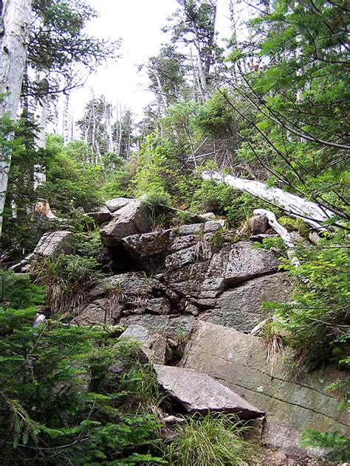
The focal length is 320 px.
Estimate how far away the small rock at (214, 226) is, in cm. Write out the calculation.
Edge pixels: (203, 230), (223, 226)
True span ≈ 43.6 cm
Span in pixels = √((223 − 203)² + (230 − 226)²) = 20 px
Depth = focal length × true span ÷ span in pixels = 320 × 43.6 ÷ 20 = 697.6 cm
